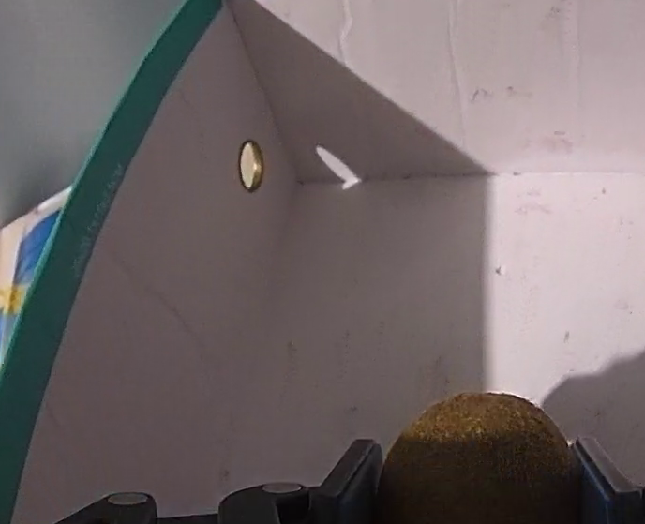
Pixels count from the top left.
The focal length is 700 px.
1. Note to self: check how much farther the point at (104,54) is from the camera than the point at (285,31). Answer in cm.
7.9
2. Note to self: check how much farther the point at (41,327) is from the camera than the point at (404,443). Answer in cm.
2.3
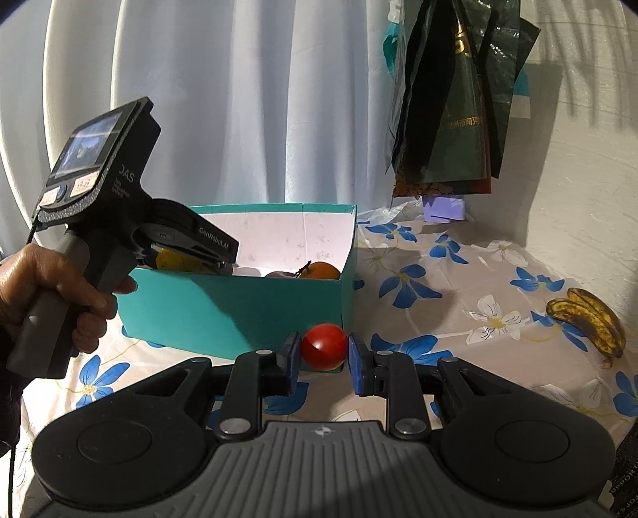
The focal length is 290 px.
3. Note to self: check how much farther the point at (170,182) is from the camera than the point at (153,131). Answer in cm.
34.4
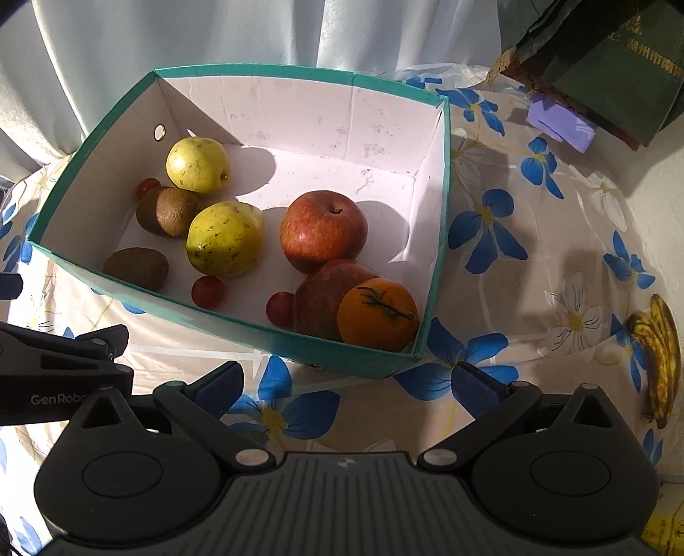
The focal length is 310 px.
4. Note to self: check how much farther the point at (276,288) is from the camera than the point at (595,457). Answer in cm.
21.1
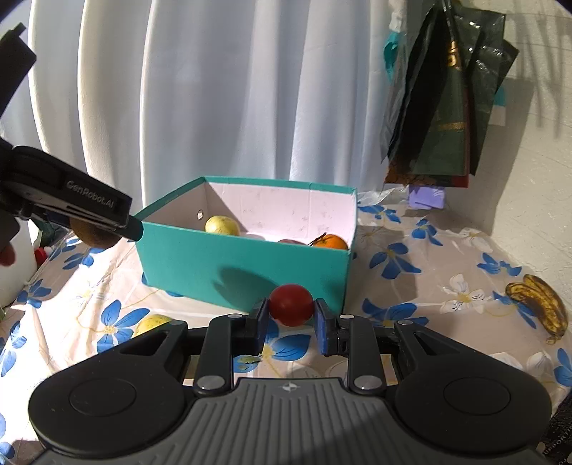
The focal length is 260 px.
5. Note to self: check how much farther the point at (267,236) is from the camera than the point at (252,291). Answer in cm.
19.5
